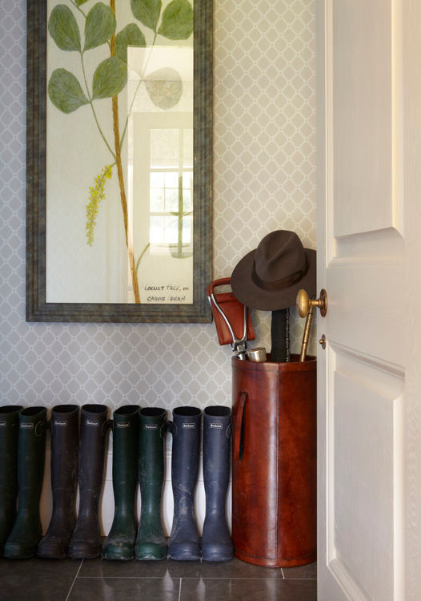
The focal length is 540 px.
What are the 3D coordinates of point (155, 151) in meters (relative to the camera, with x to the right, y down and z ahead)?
(-0.24, -0.65, 2.38)

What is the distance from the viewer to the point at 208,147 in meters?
2.37

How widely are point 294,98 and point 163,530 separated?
76.9 inches

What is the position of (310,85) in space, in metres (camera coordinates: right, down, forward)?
(0.44, -0.95, 2.39)

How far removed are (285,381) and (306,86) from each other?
130 centimetres

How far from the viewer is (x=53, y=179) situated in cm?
239

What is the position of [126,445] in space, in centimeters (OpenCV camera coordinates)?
(-35, 60, 225)

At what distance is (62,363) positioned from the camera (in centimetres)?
243

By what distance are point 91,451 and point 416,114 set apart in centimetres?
191

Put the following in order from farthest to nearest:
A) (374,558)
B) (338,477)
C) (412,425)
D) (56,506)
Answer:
(56,506) > (338,477) > (374,558) > (412,425)

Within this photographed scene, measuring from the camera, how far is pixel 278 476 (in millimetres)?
2045

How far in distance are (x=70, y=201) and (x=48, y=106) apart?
0.43 meters

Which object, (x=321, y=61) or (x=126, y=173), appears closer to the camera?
(x=321, y=61)

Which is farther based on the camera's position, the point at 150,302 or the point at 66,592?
the point at 150,302

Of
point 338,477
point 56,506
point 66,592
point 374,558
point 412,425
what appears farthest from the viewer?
point 56,506

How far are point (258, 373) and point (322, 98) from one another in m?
1.09

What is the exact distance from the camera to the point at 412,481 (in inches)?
30.7

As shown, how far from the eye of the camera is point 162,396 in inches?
95.4

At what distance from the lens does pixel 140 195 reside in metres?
2.38

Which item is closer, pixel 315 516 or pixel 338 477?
pixel 338 477

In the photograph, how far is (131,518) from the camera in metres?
2.23

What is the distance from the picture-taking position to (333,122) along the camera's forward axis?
1.21m

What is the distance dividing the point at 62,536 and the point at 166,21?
2.20 meters
